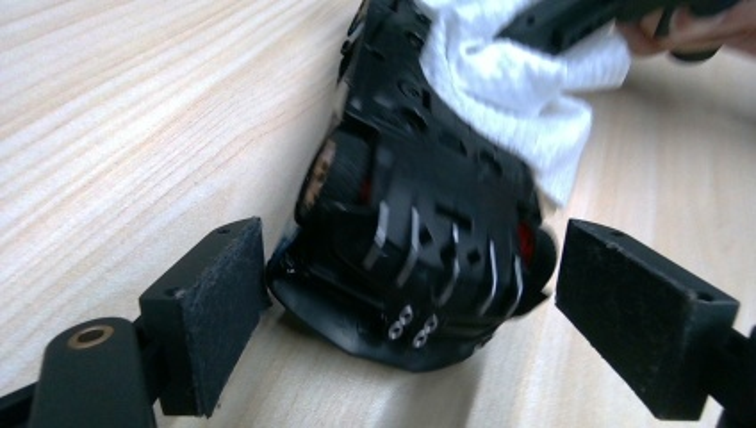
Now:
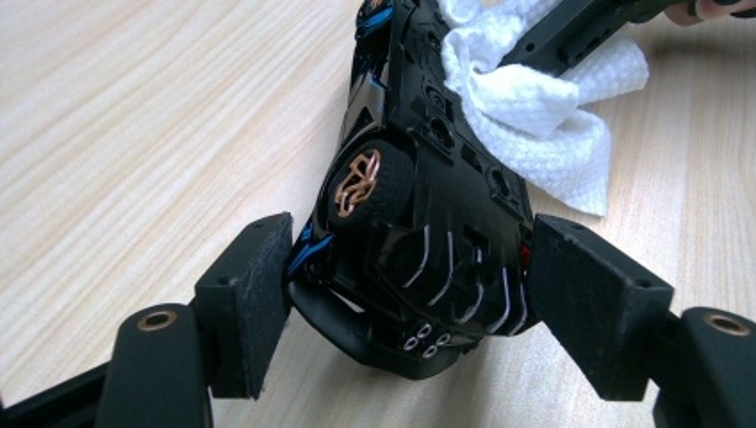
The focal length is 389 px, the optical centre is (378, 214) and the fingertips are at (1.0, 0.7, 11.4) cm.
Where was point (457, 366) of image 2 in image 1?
[467, 362]
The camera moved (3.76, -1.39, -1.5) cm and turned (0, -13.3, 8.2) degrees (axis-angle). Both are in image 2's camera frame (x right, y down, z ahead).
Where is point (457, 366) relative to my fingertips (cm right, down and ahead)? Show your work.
Same point in image 1: (467, 362)
Lens distortion: small
Corrected for the turn = (467, 362) rotated by (0, 13.3, -8.2) degrees = (592, 353)
Disparity in x = 592 - 457 = 135 px
Pixels from centre = 592 - 378 = 214 px
Depth = (focal length · move right - pixels from centre · move ahead) / disparity = (389 · 3.76 - 214 · (-1.5)) / 135 = (1462.64 - (-321)) / 135 = 1783.64 / 135 = 13.2 cm
Right of the camera = (x - centre x) · depth / focal length = (457 - 378) · 13.2 / 389 = 2.7 cm
Down from the camera = (y - centre y) · depth / focal length = (366 - 214) · 13.2 / 389 = 5.2 cm
Offset = (right, down, depth) - fingertips = (2.7, 5.2, 13.2) - (1.0, 0.7, 11.4) = (1.7, 4.5, 1.8) cm
Between the fingers? no
